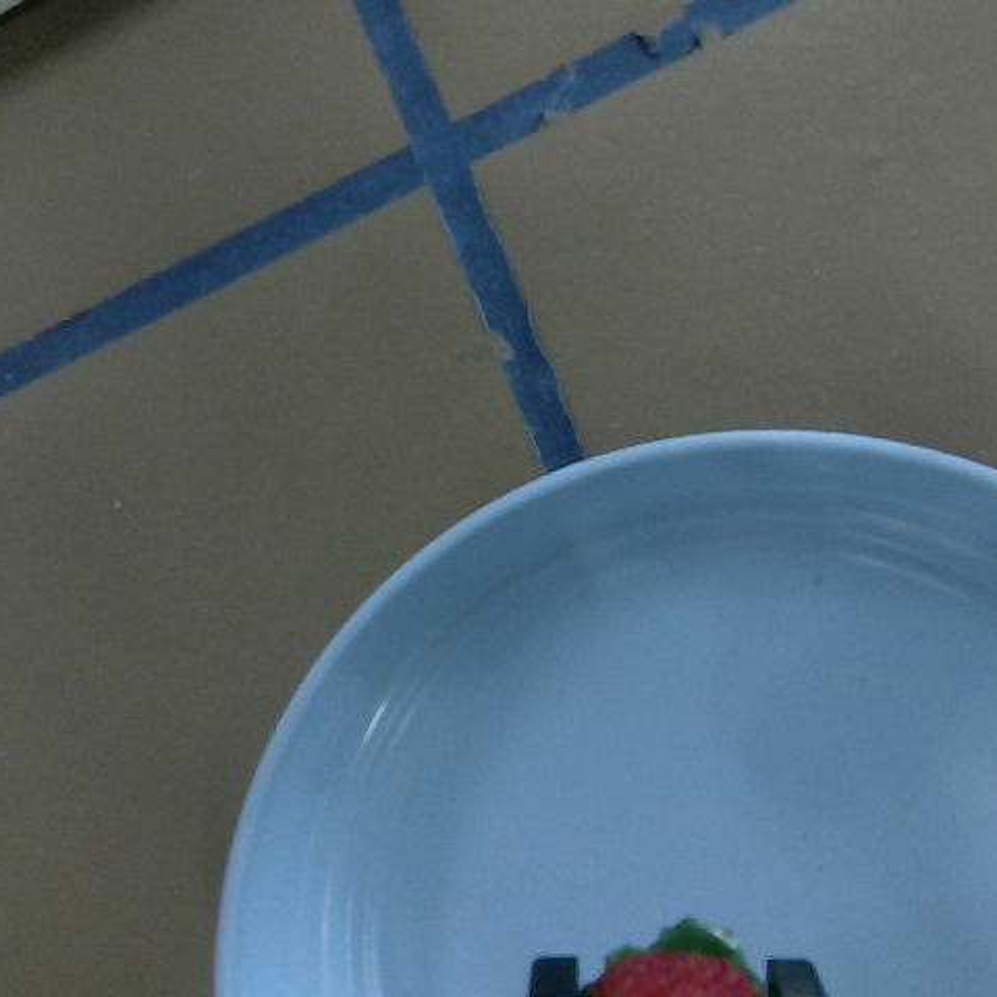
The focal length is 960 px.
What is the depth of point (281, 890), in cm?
18.1
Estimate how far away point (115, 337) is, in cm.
21.6
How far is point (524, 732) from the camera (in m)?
0.19
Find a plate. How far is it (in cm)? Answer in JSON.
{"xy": [850, 701], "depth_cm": 17.6}
